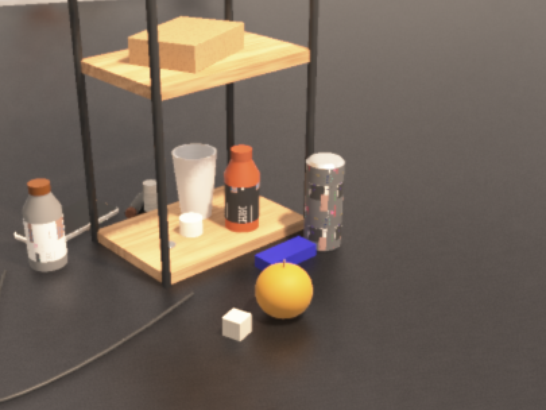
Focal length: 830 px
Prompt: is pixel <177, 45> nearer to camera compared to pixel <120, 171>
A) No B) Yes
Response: B)

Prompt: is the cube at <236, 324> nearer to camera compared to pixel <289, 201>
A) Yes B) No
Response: A)

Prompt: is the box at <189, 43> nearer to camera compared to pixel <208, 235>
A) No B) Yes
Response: B)

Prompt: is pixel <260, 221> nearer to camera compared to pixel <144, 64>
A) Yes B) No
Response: B)

